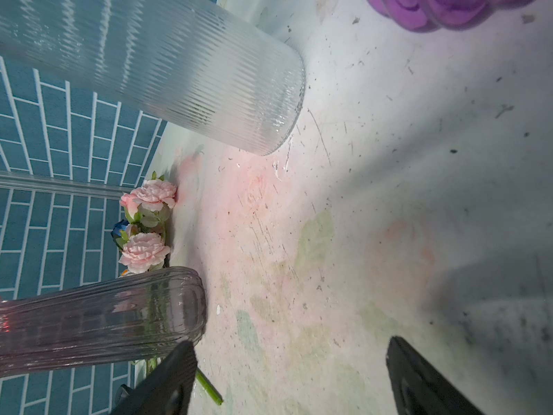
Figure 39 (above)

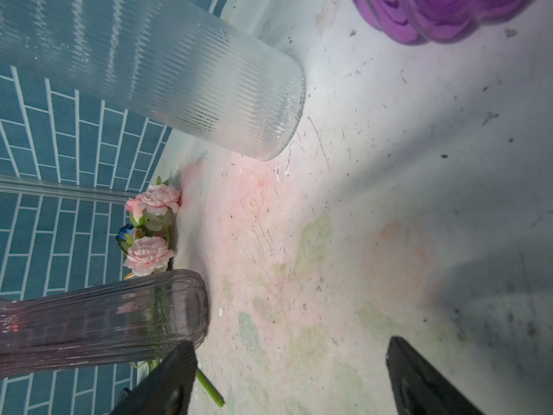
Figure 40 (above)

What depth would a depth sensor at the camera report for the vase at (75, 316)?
About 0.253 m.
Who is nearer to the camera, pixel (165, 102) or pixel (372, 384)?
Pixel (372, 384).
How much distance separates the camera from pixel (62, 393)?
About 0.593 m.
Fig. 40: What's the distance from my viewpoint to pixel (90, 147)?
About 0.627 m.
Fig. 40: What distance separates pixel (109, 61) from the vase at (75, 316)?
About 0.245 m.
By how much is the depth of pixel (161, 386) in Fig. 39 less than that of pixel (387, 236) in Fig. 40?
0.056 m.
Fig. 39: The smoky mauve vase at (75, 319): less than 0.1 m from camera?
Nope.
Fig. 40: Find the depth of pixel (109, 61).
About 0.147 m.
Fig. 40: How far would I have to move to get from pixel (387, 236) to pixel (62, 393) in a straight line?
About 0.868 m.
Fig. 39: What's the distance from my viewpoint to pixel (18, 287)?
About 0.616 m.
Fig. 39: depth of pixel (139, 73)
About 0.148 m.
